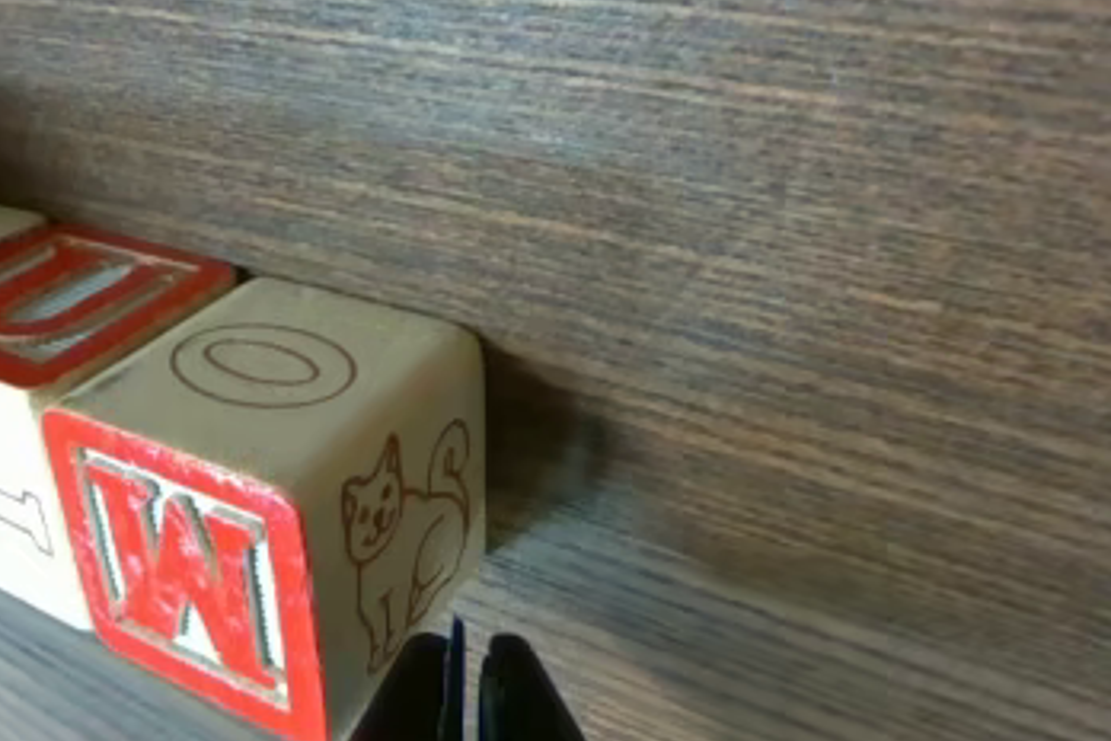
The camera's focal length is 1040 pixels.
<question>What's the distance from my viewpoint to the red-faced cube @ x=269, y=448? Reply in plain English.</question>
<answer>86 millimeters or so.</answer>
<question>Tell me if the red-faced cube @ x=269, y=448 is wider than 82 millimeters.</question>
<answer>no</answer>
